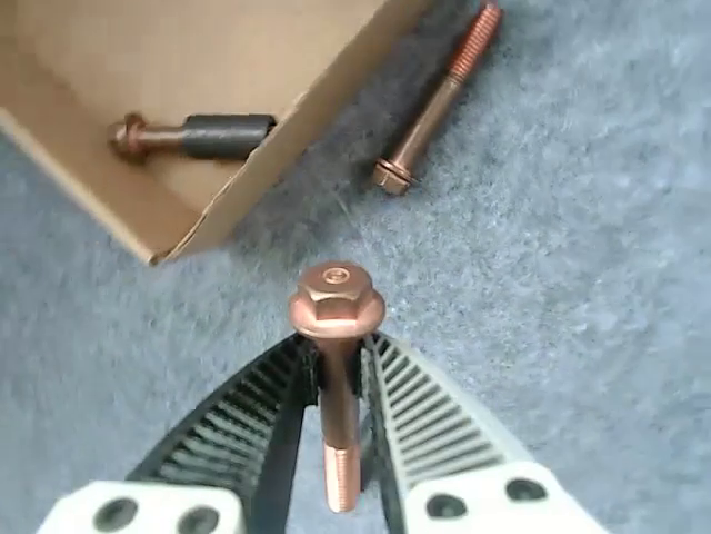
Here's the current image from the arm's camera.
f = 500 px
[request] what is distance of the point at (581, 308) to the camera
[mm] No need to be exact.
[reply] 198
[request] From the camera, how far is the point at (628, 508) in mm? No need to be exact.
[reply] 207
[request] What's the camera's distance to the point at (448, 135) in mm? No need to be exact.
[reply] 197
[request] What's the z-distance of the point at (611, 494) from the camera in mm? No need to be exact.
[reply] 207
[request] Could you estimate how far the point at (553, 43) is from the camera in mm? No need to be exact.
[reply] 184
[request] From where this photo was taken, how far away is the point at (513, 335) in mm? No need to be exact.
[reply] 206
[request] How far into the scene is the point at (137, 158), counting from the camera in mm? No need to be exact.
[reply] 213
